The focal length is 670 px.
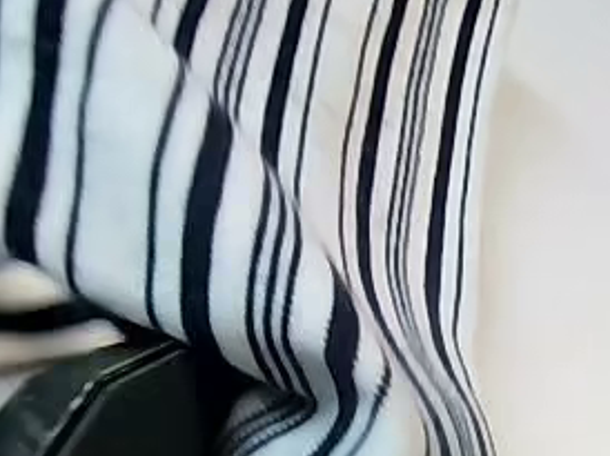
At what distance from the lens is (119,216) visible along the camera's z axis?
9.5 centimetres

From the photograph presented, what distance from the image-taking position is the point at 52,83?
0.325ft

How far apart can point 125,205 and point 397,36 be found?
80mm

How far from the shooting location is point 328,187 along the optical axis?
0.124 meters

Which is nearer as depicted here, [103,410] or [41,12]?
[103,410]

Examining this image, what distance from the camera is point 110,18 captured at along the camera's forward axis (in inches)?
4.18

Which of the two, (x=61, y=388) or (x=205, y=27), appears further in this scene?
(x=205, y=27)

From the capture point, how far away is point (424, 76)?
0.150 metres

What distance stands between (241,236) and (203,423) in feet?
0.083

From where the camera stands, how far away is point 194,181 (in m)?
0.098

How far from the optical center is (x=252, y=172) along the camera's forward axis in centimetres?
10.2

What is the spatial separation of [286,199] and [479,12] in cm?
9.1

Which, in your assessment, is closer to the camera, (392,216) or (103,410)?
(103,410)

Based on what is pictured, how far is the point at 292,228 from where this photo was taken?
0.100 metres

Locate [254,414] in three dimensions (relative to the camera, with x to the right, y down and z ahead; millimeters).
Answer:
(-7, 25, 93)

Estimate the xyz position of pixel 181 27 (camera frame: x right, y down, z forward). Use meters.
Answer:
(-0.019, -0.033, 0.123)

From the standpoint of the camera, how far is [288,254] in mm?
96

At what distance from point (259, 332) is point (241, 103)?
4.7 cm

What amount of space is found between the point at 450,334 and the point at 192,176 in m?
0.055

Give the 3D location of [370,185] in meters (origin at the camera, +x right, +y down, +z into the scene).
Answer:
(0.013, -0.008, 0.131)

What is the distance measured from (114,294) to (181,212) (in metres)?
0.014
